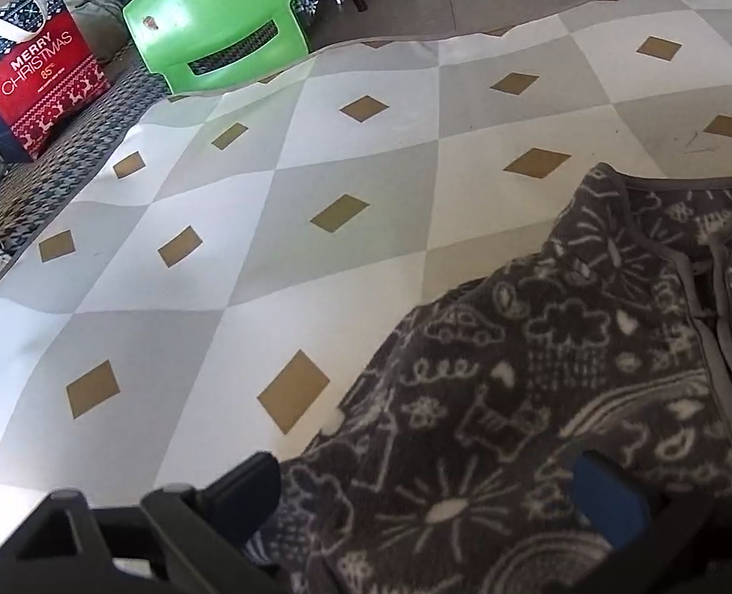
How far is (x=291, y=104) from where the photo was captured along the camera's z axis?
2.045ft

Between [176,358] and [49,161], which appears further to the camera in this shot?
[49,161]

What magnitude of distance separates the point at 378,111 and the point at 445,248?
28.8cm

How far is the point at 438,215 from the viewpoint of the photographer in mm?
388

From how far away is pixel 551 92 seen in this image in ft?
1.60

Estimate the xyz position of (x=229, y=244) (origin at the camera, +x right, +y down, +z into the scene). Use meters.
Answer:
(-0.130, -0.051, 0.482)

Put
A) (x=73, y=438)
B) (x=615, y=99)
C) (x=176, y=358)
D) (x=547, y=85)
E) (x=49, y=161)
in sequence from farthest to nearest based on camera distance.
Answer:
(x=49, y=161) → (x=547, y=85) → (x=615, y=99) → (x=176, y=358) → (x=73, y=438)

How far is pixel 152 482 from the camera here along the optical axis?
11.68 inches

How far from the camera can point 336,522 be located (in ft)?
0.65

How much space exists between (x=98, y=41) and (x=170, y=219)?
3.843 ft

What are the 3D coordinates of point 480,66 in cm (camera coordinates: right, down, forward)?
(13.4, -28.9, 58.6)

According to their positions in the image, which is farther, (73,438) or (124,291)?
(124,291)

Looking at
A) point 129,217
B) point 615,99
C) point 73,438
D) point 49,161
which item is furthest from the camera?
point 49,161

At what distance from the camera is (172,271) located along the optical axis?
0.48m

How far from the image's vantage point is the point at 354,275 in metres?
0.38

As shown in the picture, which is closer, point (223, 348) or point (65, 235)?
point (223, 348)

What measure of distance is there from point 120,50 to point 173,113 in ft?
2.88

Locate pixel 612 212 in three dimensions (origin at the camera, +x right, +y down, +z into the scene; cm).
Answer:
(13.5, -5.0, 26.3)

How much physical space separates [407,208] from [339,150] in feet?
0.51

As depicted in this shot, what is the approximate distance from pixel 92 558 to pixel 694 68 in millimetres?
586

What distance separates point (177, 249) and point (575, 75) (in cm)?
45.5

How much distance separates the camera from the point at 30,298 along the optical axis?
1.523 feet

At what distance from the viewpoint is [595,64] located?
1.594 feet
